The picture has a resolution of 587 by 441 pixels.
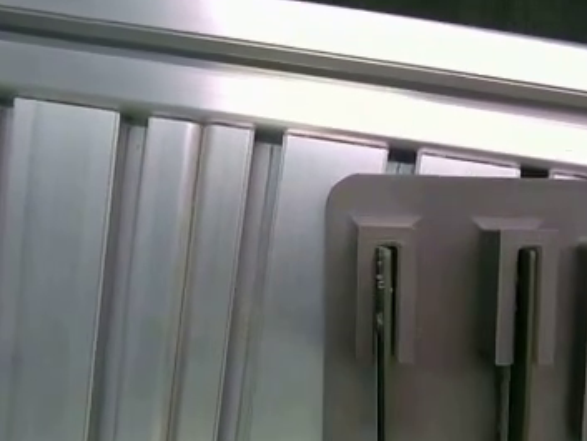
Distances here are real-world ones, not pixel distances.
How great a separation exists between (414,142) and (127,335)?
4.09 inches

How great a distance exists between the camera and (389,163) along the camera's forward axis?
0.643 ft

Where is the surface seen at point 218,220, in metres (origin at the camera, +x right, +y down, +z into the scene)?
(-0.022, 0.000, 0.199)

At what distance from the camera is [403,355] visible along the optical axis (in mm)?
163

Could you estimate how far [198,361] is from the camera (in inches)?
7.84

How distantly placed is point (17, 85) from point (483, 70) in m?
0.136

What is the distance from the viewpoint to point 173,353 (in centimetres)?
20.0

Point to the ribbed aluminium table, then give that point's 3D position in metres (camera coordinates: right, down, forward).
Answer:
[25, 390], at (-0.082, 0.052, 0.204)

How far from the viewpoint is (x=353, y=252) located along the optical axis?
185mm

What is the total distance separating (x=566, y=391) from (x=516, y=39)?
0.103m

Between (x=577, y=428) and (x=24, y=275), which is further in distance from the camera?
(x=24, y=275)

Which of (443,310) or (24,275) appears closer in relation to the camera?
(443,310)

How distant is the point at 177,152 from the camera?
0.201 meters

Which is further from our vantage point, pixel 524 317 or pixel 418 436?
pixel 418 436

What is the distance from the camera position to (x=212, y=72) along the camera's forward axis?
0.656 feet

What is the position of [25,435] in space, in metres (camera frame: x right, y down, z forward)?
(-0.082, 0.066, 0.204)

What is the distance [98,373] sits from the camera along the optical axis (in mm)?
202

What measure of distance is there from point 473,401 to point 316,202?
74mm

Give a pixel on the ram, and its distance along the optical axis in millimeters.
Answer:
[381, 371], 165 millimeters
